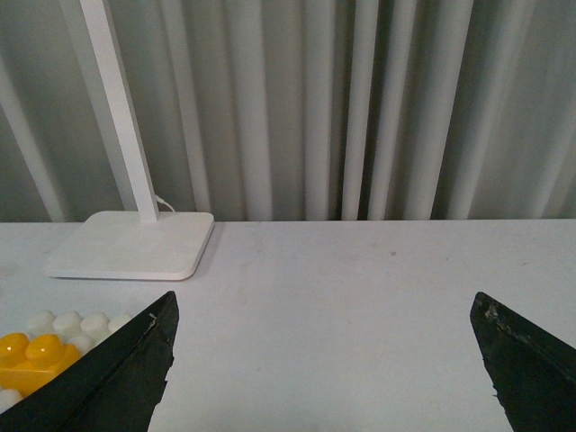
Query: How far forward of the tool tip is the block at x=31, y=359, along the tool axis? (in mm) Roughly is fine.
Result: 125
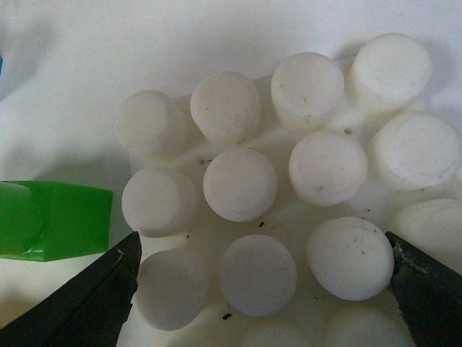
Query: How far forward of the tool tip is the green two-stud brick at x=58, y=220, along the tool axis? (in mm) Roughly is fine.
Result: 11
